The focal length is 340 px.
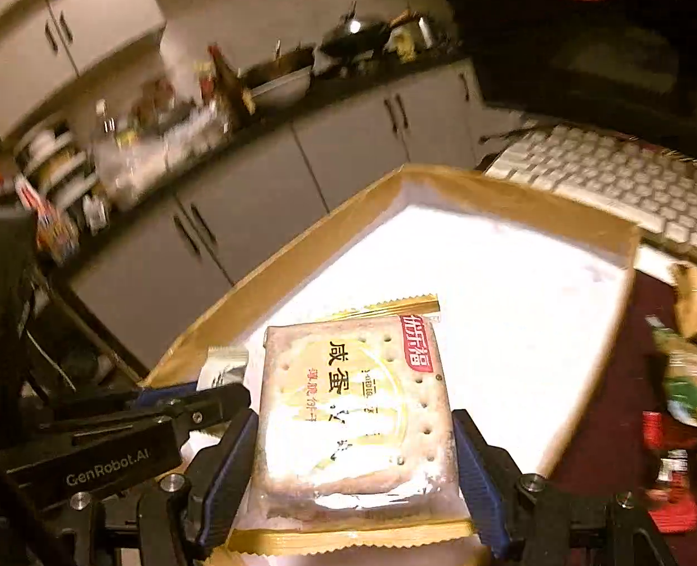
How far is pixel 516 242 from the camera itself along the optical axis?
0.824 feet

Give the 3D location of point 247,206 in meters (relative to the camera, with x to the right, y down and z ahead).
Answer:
(-0.282, -0.221, 0.928)

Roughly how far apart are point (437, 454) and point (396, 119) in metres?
1.183

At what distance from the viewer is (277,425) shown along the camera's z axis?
0.106 m

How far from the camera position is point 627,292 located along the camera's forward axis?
14.2 centimetres

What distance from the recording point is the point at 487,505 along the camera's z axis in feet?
0.217

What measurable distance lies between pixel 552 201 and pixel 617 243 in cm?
6.1

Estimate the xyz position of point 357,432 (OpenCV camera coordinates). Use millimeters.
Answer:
(3, 47, 102)

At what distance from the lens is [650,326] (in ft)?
0.516

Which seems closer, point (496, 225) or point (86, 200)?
point (496, 225)

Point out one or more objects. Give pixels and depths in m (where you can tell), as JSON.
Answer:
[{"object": "square yellow biscuit packet", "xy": [357, 411], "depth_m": 0.107}, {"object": "tray", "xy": [524, 209], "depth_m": 0.250}, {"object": "white keyboard", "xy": [663, 193]}, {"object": "dark red cloth", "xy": [607, 439], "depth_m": 0.124}]

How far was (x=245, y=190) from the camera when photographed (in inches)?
35.65

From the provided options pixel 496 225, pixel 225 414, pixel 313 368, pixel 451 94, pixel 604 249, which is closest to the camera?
pixel 313 368

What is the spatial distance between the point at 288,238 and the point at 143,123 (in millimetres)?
703

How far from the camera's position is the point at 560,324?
7.24 inches

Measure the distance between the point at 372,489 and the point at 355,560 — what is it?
73 mm

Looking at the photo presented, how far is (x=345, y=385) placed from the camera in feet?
0.376

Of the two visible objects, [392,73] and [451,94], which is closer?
[392,73]
